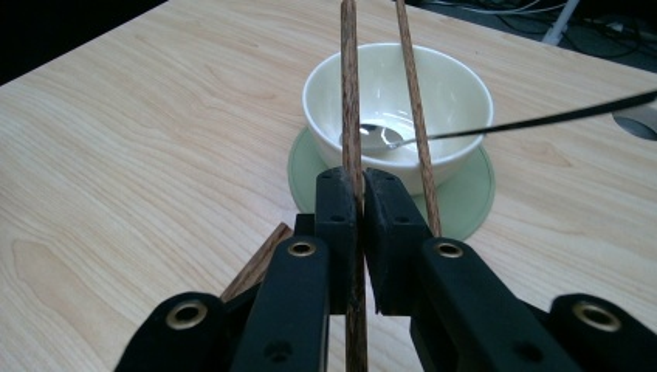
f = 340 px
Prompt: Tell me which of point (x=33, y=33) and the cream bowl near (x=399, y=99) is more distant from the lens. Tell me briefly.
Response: Point (x=33, y=33), it's more distant.

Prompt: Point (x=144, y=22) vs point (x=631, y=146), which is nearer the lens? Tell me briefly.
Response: Pretty sure it's point (x=631, y=146).

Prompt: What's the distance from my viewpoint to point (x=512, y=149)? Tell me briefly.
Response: Its depth is about 0.281 m.

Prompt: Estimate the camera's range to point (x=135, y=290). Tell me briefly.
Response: The camera is 0.215 m from point (x=135, y=290).

